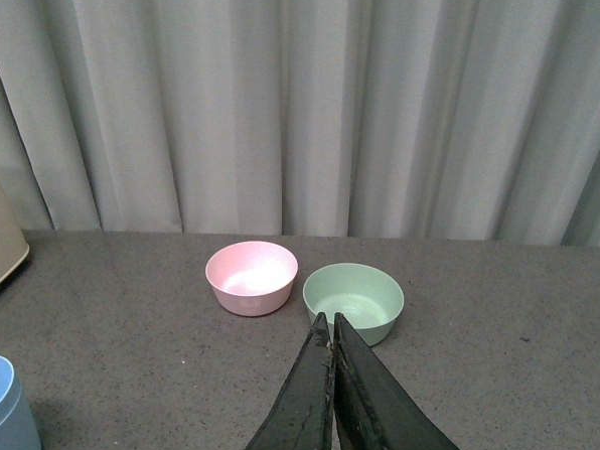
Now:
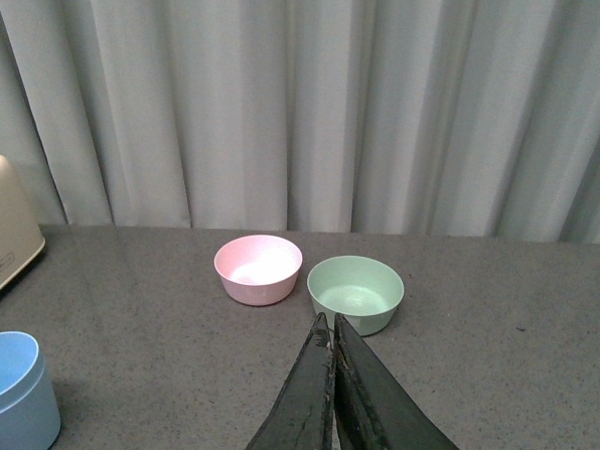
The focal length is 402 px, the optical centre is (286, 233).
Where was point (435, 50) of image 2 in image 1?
[435, 48]
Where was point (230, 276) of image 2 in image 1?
[221, 285]
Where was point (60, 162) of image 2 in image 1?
[45, 166]
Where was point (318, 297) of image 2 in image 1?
[314, 307]
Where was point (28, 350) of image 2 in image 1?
[3, 374]
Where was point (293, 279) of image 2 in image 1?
[288, 288]
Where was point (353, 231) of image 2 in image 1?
[350, 235]
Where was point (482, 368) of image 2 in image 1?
[486, 383]
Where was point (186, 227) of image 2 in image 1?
[178, 231]
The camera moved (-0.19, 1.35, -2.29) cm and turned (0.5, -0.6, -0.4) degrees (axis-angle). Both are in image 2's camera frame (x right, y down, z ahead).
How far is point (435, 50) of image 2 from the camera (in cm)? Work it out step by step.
In image 1: (435, 48)
Lens distortion: small
Corrected for the turn = (435, 48) rotated by (-0.5, 0.6, 0.4) degrees = (440, 53)
Parallax in x = 440 - 435 = 5 px, too small to triangulate
Depth by eye ≈ 55.7 cm
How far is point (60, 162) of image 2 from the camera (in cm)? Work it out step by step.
In image 1: (45, 166)
Lens distortion: small
Corrected for the turn = (45, 166) rotated by (-0.5, 0.6, 0.4) degrees = (51, 168)
Parallax in x = 51 - 60 = -9 px, too small to triangulate
Depth by eye ≈ 64.1 cm
